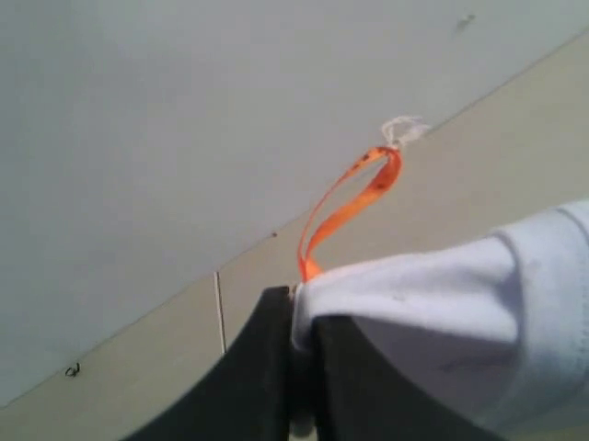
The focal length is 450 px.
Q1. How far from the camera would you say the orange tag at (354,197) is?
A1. ~0.676 meters

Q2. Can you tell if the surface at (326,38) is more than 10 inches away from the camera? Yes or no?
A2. yes

